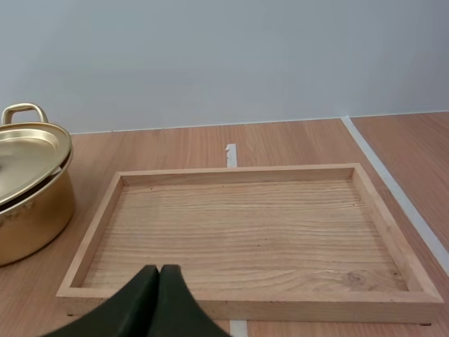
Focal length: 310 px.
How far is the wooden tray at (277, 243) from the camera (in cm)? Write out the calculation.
Actual span ≈ 25.9 cm
Opposite edges: (84, 237), (408, 243)
Apparent span = √((408 - 84)² + (243 - 237)²) = 324 px
Distance = focal length × actual span / apparent span = 310 × 25.9 / 324 = 24.8 cm
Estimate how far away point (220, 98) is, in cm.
43.6
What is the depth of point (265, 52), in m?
0.391
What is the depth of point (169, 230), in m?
0.288
